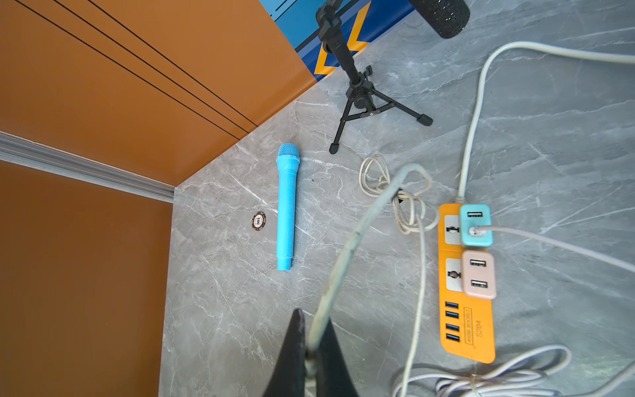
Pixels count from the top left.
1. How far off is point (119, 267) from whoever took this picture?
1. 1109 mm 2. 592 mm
2
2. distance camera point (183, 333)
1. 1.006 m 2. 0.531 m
2
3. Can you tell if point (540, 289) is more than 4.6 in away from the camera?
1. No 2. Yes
2
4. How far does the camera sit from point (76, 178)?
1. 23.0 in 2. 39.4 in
1
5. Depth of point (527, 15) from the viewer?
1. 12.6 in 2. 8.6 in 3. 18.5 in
1
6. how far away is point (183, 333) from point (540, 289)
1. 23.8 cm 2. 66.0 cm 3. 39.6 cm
2
